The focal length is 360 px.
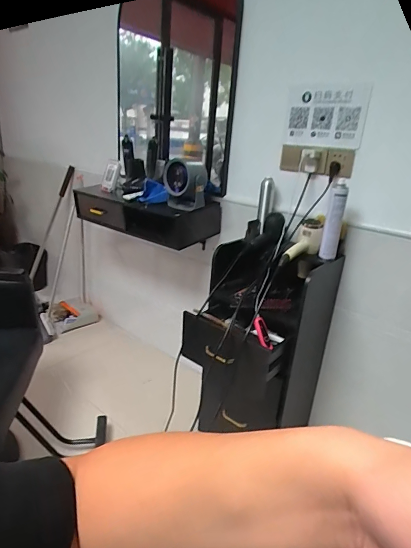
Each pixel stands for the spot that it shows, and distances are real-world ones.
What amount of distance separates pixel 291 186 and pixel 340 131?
25.2cm

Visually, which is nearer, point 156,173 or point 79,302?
point 156,173

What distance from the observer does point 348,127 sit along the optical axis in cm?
112.5

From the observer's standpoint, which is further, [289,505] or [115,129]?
[115,129]

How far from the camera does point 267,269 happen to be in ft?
3.682

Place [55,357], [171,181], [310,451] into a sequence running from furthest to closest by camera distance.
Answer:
[55,357] > [171,181] > [310,451]

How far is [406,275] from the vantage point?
1103mm

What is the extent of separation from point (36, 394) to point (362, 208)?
171.0cm

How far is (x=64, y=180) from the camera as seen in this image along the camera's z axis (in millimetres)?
2159

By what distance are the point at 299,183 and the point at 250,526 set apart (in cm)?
116.3

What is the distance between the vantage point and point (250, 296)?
1.146 meters

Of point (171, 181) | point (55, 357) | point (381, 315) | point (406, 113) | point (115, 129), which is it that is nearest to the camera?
point (406, 113)

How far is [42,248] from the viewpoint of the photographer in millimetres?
2403

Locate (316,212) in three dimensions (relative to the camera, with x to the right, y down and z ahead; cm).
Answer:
(36.6, -20.4, 118.4)

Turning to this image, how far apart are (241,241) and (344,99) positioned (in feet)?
1.794

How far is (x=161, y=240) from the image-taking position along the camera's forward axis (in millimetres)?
1475

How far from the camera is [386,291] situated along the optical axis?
115.7cm

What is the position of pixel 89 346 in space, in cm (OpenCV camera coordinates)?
(-59.1, 37.3, 183.0)

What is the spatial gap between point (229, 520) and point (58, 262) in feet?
7.995

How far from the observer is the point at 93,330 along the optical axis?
204.6cm

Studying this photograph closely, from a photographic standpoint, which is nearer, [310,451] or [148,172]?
[310,451]

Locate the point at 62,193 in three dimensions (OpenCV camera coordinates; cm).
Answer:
(-80.4, -45.2, 201.6)

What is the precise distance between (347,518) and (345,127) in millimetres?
1189
